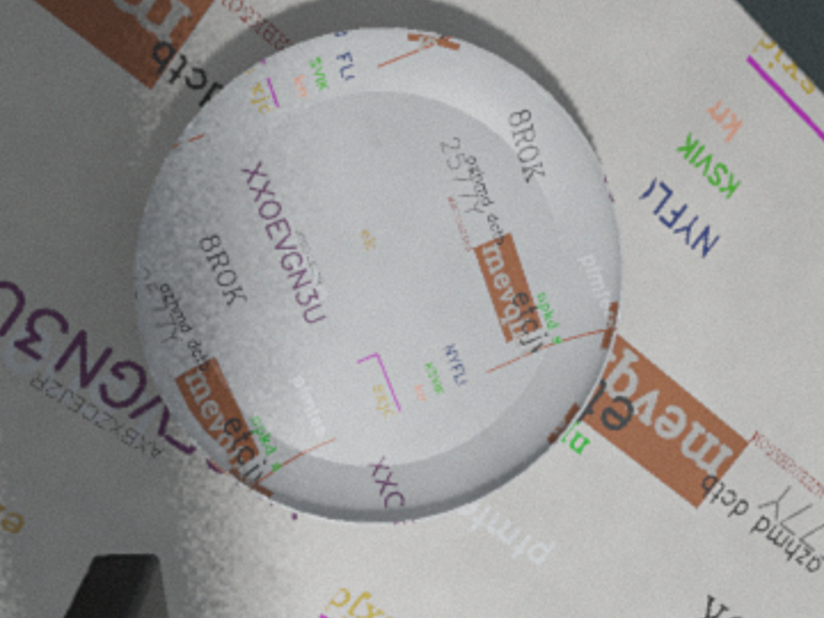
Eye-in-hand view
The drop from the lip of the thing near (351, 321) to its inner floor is 1.7 cm.
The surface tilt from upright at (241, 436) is 60°.
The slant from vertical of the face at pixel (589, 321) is 54°.
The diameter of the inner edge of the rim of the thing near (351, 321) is 19.7 cm.
